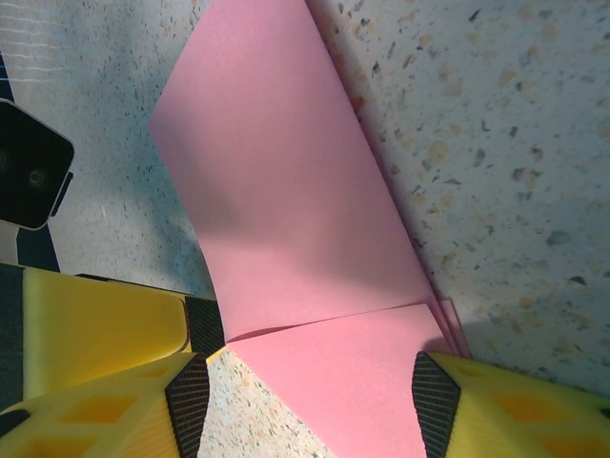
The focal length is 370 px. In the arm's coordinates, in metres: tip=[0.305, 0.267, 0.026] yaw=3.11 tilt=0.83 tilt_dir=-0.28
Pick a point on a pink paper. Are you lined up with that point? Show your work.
Pink paper: pixel (341, 371)
Going straight down, the gripper lands at: (364, 339)
Offset right in the picture ≈ -0.009 m
Offset up in the picture ≈ -0.015 m
Picture right, in the arm's axes = (cos(yaw), sin(yaw)) = (cos(3.11), sin(3.11)) = (-1.000, 0.032)
Picture up, in the arm's axes = (-sin(yaw), cos(yaw)) = (-0.032, -1.000)
Move = offset right × picture right + offset up × picture up = -0.009 × (-1.000, 0.032) + (-0.015) × (-0.032, -1.000) = (0.009, 0.015) m
New position = tip + move = (0.305, 0.267) + (0.009, 0.015) = (0.314, 0.282) m
Length of the move = √(0.009² + 0.015²) = 0.017 m
Lined up (within 0.02 m)? 0.017 < 0.02, so yes
